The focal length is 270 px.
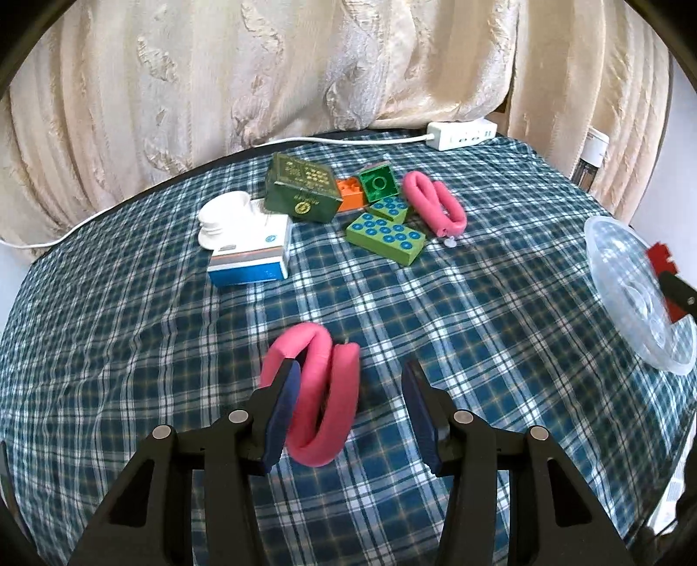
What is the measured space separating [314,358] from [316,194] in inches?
5.61

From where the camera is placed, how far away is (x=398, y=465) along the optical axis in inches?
4.72

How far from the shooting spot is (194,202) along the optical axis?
304 millimetres

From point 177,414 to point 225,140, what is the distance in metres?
0.42

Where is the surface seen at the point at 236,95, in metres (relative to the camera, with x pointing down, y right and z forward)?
(-0.313, -0.177, 0.306)

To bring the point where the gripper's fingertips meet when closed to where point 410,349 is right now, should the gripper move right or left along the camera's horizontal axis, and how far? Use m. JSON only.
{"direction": "right", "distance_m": 0.039}

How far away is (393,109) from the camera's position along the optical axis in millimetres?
380

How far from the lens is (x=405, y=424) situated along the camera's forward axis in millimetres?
135

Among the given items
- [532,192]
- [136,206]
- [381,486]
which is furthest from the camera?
[136,206]

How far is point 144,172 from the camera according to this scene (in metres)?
0.34

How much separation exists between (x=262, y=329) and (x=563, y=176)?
561 mm

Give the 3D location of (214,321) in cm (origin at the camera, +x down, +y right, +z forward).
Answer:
(2.0, -10.1, 18.2)

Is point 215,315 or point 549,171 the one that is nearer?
point 215,315

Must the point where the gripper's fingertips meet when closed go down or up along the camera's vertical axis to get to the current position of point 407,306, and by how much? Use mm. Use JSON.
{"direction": "up", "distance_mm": 26}

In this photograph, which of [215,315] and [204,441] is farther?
[215,315]

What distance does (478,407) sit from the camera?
0.451 feet

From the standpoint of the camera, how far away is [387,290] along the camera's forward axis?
0.641ft

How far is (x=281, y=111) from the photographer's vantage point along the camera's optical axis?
0.35 metres

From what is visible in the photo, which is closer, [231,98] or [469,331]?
[469,331]

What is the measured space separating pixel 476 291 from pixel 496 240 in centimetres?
7.6

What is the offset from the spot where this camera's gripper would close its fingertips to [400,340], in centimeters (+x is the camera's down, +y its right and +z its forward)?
(-0.5, 3.3, 3.9)

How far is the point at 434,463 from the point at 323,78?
43.7cm

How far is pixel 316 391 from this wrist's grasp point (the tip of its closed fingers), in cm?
2.5

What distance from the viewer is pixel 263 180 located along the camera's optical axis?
0.31 meters

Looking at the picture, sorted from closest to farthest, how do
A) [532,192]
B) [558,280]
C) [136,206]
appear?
[558,280], [532,192], [136,206]

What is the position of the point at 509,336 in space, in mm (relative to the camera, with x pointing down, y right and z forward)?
(30, 115, 166)

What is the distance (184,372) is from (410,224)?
0.751 ft
